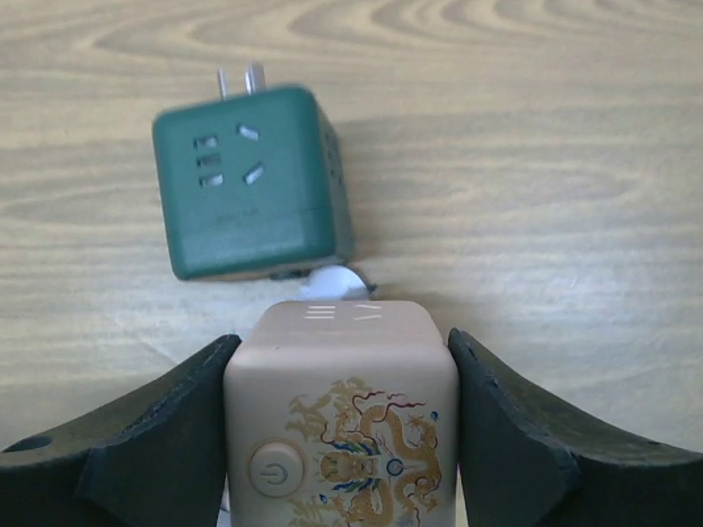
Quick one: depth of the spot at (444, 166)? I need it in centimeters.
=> 21.5 cm
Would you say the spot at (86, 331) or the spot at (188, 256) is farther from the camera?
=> the spot at (86, 331)
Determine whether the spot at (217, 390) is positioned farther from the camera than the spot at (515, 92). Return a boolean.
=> false
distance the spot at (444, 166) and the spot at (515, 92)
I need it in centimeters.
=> 4.2 cm
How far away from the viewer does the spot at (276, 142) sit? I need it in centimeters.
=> 16.3 cm
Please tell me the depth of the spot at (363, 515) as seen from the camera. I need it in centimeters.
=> 12.0 cm
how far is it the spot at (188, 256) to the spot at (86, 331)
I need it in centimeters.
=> 10.1 cm
